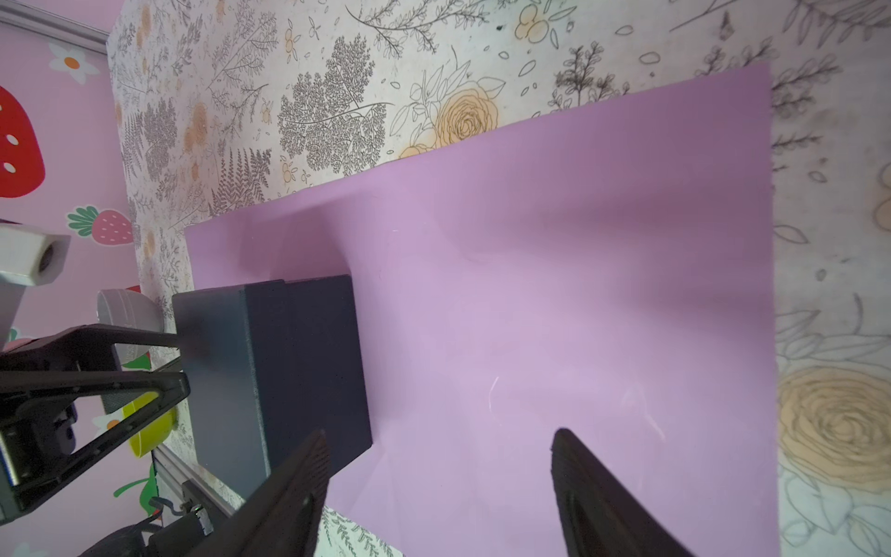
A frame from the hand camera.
i need the depth for the paper @ (555, 254)
Use m.

roughly 0.150 meters

In which direction and by how much should the end effector translate sideways to align with the paper @ (555, 254)? Use m.

right: 0.057 meters

